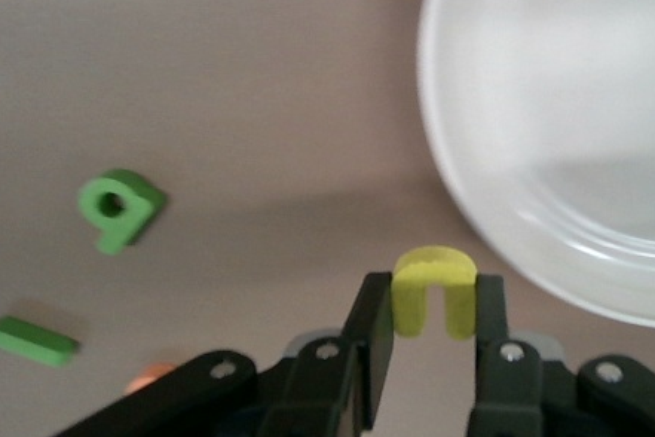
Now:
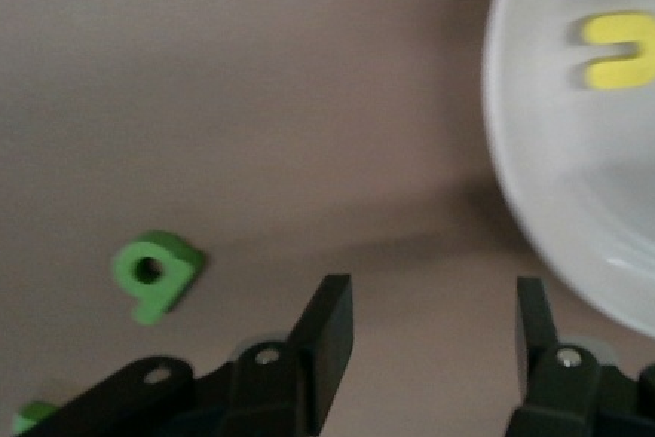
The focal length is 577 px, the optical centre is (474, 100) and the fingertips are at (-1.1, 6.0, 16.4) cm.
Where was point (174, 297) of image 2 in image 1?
[135, 232]
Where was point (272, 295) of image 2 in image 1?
[229, 239]
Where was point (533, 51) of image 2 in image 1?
[476, 36]
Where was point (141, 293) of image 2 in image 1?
[104, 225]
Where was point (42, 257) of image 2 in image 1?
[13, 185]
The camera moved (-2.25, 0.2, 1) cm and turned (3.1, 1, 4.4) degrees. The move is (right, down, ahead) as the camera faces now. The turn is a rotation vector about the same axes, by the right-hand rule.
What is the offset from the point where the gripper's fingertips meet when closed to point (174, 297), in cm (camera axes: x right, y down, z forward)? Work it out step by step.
Same point in image 1: (135, 232)
Lens distortion: small
Without the rotation = (135, 232) rotated by (-3.1, -1, -4.4) degrees = (129, 294)
Shift in x = 129 - 174 = -45 px
Pixels from centre = 129 - 474 = -345 px
Depth = (focal length × move right - pixels from centre × move ahead) / shift = (577 × (-2.25) - (-345) × 1) / (-45) = (-1298.25 - (-345)) / (-45) = -953.25 / (-45) = 21.2 cm
Right of the camera ≈ -11.2 cm
Down from the camera ≈ 7.3 cm
From the fingertips = (right, down, depth) - fingertips = (-11.2, 7.3, 21.2) - (-1.1, 6.0, 16.4) = (-10.1, 1.3, 4.8) cm
Between the fingers? no
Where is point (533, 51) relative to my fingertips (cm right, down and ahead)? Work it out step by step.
Same point in image 1: (476, 36)
Lens distortion: small
Without the rotation = (476, 36) rotated by (-3.1, -1, -4.4) degrees = (462, 68)
Shift in x = 462 - 533 = -71 px
Pixels from centre = 462 - 474 = -12 px
Depth = (focal length × move right - pixels from centre × move ahead) / shift = (577 × (-2.25) - (-12) × 1) / (-71) = (-1298.25 - (-12)) / (-71) = -1286.25 / (-71) = 18.1 cm
Right of the camera = (x - centre x) × depth / focal length = (533 - 474) × 18.1 / 577 = 1.9 cm
Down from the camera = (y - centre y) × depth / focal length = (51 - 100) × 18.1 / 577 = -1.5 cm
From the fingertips = (right, down, depth) - fingertips = (1.9, -1.5, 18.1) - (-1.1, 6.0, 16.4) = (3.0, -7.5, 1.7) cm
Between the fingers? no
